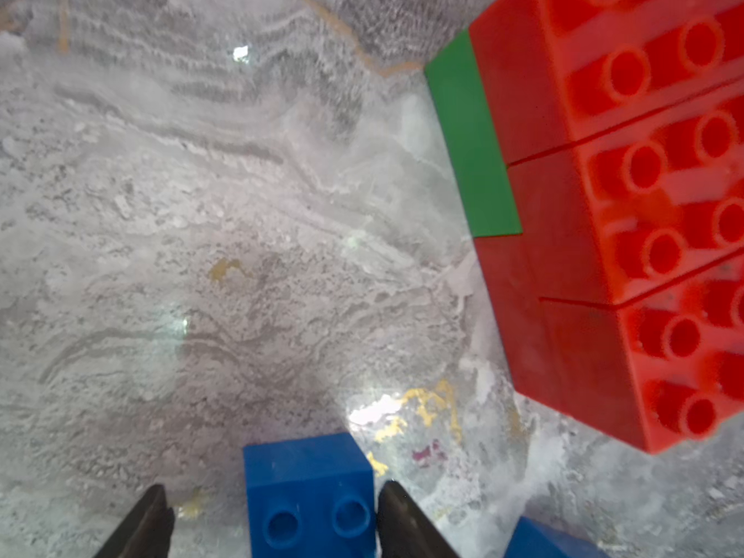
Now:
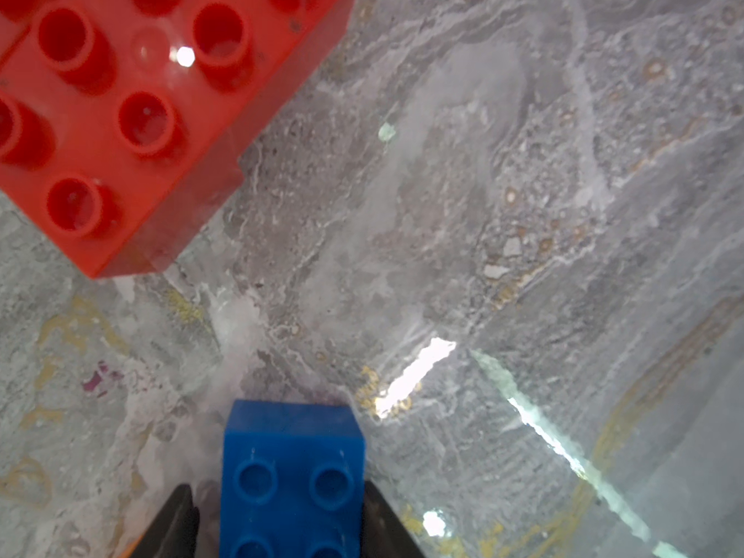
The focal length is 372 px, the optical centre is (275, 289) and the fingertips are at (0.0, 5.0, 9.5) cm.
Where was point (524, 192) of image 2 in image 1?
out of view
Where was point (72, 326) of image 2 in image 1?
[428, 401]
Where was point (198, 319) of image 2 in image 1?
[521, 439]
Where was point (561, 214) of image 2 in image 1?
out of view
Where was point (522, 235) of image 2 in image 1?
[741, 476]
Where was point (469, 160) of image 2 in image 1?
[734, 413]
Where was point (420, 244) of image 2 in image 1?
[682, 453]
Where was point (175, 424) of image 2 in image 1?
[466, 514]
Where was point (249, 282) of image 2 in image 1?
[567, 428]
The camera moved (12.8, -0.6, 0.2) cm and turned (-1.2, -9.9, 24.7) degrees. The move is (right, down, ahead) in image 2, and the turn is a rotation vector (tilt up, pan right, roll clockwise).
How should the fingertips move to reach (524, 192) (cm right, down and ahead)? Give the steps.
In image 1: out of view, so can't triangulate
Estimated depth ≈ 9.6 cm
Right of the camera ≈ 6.5 cm
Down from the camera ≈ -2.3 cm
From the fingertips = (right, down, depth) - fingertips = (6.5, -2.3, 9.6) - (0.0, 5.0, 9.5) = (6.5, -7.3, 0.1) cm
Between the fingers? no
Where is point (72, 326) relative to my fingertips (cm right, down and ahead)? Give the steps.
In image 1: (428, 401)
Lens distortion: small
Without the rotation = (428, 401) rotated by (1.2, 9.9, -24.7) degrees = (543, 308)
Parallax in x = 543 - 72 = 471 px
Pixels from centre = 543 - 275 = 268 px
Depth = (focal length · move right - pixels from centre · move ahead) / parallax = (372 · 12.8 - 268 · 0.2) / 471 = (4761.6 - 53.6) / 471 = 4708 / 471 = 10.0 cm
Right of the camera = (x - centre x) · depth / focal length = (72 - 275) · 10.0 / 372 = -5.5 cm
Down from the camera = (y - centre y) · depth / focal length = (326 - 289) · 10.0 / 372 = 1.0 cm
From the fingertips = (right, down, depth) - fingertips = (-5.5, 1.0, 10.0) - (0.0, 5.0, 9.5) = (-5.5, -4.0, 0.5) cm
Between the fingers? no
